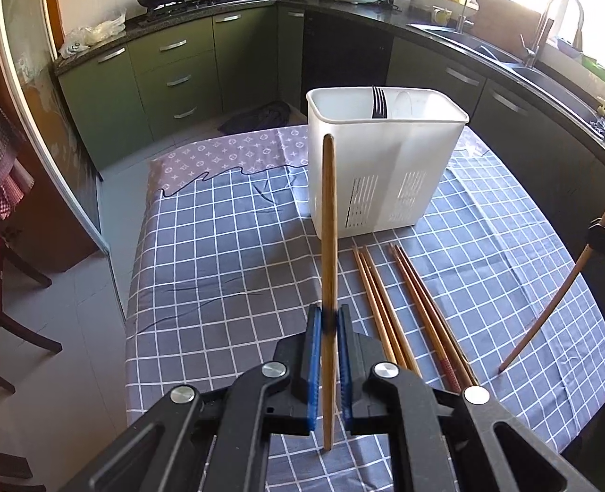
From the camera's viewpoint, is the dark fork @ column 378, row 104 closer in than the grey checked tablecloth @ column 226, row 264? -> Yes.
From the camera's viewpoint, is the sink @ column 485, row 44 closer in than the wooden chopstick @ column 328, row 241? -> No.
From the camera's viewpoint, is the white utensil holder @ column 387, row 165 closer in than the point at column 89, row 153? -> Yes.
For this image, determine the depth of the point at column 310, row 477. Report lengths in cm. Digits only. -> 19
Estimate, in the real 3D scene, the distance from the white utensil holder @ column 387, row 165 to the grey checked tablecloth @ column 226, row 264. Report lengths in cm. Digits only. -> 20
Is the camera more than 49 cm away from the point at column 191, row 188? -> No.
